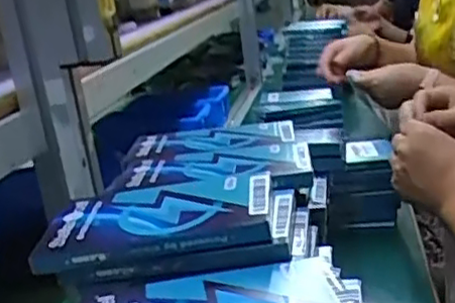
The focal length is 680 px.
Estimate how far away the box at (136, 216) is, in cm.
40.8
